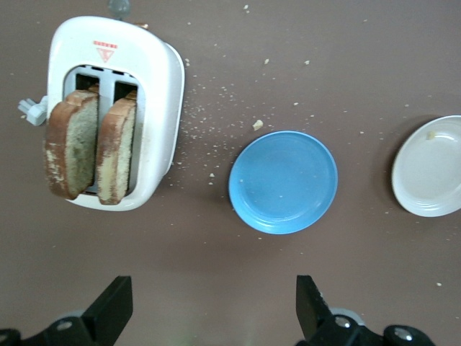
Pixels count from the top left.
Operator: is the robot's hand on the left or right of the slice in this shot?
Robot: right
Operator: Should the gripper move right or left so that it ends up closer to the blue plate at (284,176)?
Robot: right
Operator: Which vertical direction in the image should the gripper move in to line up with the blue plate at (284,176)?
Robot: up
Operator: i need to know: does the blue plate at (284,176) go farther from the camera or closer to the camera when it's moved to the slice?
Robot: closer
